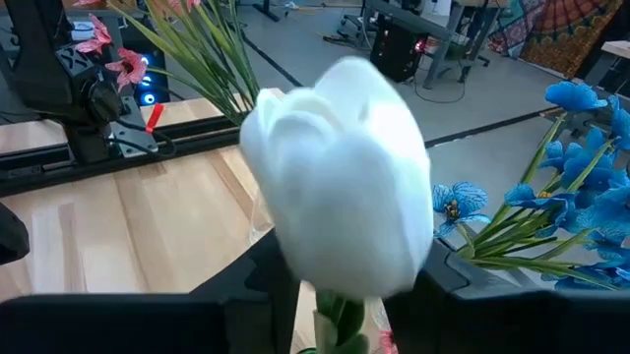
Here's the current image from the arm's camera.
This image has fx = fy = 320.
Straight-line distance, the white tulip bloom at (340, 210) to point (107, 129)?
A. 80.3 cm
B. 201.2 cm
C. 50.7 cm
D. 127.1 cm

C

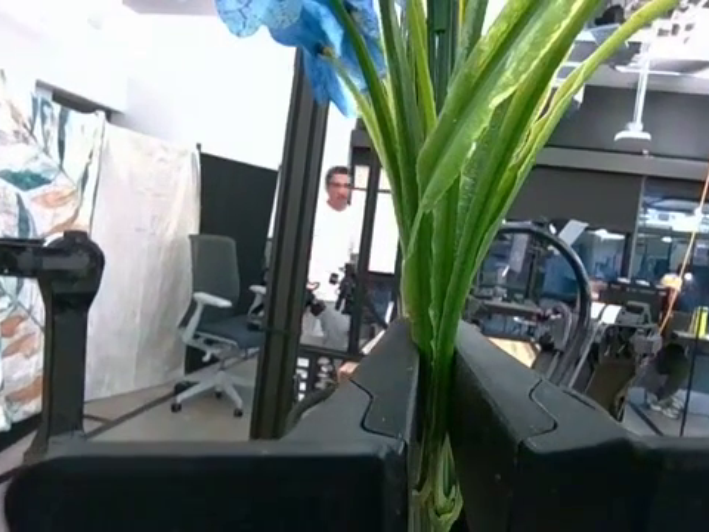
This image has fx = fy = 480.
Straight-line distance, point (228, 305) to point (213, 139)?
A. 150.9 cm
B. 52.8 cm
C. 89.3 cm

A

